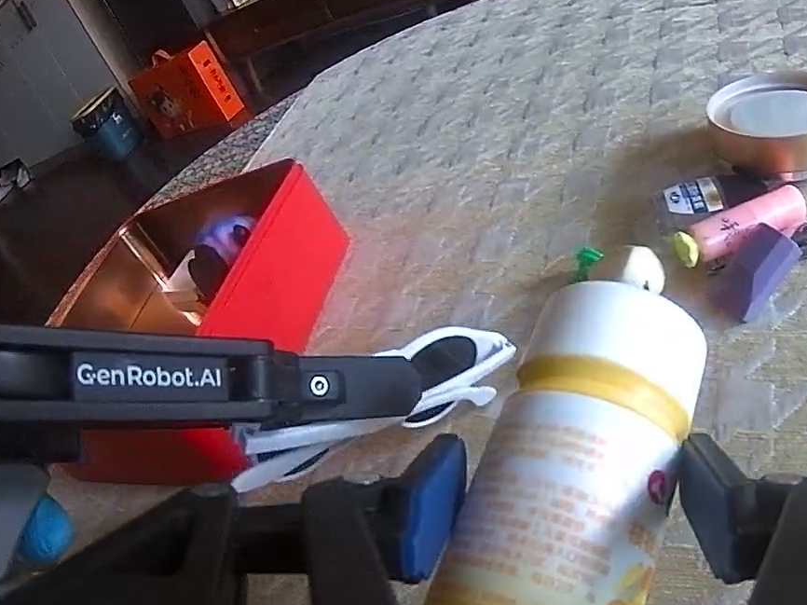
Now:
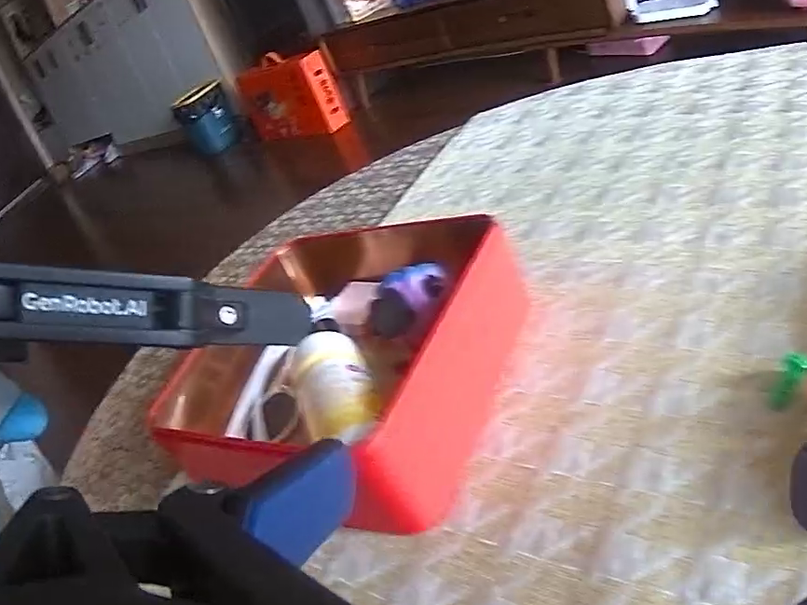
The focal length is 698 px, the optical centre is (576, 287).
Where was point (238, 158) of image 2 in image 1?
[142, 161]
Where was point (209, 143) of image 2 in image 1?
[112, 150]
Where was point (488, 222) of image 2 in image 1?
[293, 165]
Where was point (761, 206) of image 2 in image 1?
[575, 111]
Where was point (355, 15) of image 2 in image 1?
[236, 0]
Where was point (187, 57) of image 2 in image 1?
[81, 68]
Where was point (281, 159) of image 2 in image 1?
[182, 155]
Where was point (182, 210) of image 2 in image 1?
[92, 221]
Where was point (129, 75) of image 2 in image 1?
[29, 95]
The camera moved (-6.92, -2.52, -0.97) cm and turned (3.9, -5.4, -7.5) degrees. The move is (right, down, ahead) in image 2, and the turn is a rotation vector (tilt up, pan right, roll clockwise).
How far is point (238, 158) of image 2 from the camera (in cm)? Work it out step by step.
Same point in image 1: (142, 161)
Lens distortion: too large to triangulate
Estimated depth ≈ 258.8 cm
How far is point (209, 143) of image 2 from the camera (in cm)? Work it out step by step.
Same point in image 1: (112, 150)
Lens distortion: too large to triangulate
Estimated depth ≈ 271.6 cm
